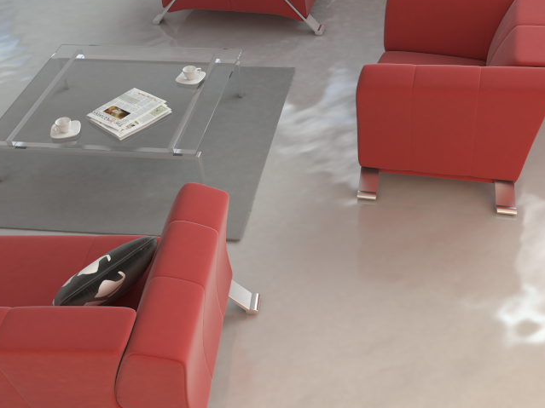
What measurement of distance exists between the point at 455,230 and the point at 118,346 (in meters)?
1.93

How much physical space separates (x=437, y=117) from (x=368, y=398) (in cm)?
139

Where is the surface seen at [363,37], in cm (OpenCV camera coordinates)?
(64, -118, 529)

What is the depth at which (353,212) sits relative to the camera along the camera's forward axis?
384 cm

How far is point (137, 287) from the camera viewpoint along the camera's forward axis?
3017mm

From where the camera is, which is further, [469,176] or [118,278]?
[469,176]

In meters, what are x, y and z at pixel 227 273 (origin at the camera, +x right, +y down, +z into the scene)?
(-0.19, 0.30, 3.27)

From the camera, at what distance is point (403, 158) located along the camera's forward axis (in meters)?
3.81

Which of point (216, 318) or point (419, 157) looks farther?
point (419, 157)

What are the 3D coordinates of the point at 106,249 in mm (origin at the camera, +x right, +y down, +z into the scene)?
(-682, 186, 3187)

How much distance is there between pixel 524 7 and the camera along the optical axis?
3.87 m

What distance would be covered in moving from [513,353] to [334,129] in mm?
1839

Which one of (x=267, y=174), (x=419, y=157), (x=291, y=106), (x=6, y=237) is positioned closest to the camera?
(x=6, y=237)

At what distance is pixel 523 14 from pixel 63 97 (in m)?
2.56

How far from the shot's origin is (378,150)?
12.5 ft

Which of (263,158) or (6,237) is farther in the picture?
(263,158)

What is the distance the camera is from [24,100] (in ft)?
14.4

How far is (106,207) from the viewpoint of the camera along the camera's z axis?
403 centimetres

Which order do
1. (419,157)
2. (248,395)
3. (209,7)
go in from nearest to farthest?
(248,395), (419,157), (209,7)

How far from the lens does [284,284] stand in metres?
3.49

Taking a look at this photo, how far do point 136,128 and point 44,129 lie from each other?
0.50 m

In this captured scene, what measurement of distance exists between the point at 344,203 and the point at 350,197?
0.06m

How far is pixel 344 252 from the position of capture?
3619mm
